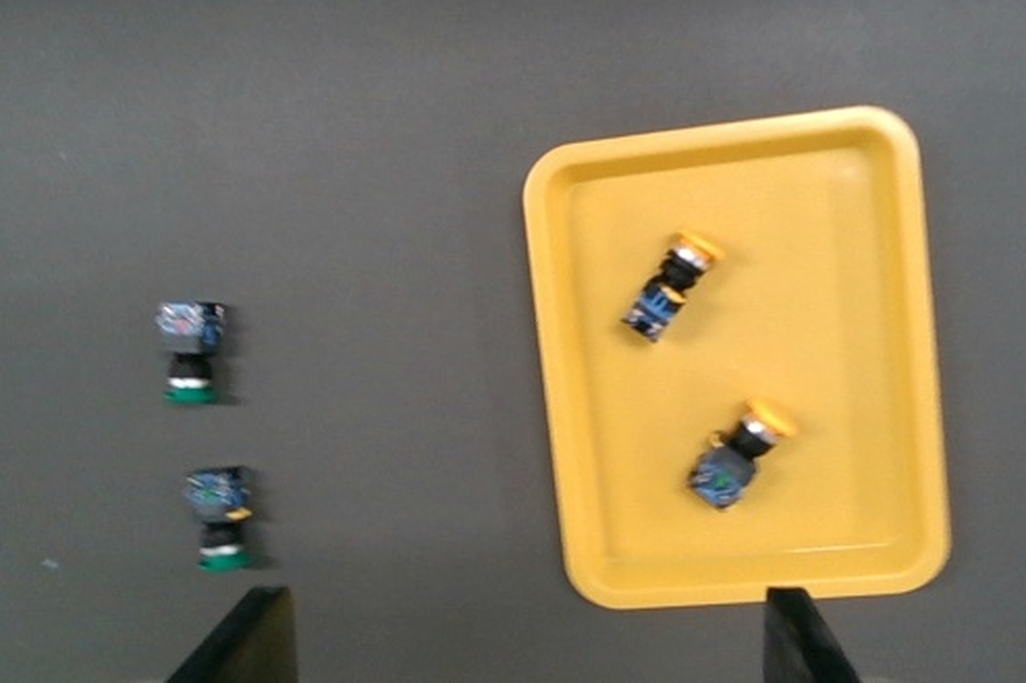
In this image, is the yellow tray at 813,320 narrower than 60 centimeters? Yes
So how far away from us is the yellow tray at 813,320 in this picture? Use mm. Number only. 571
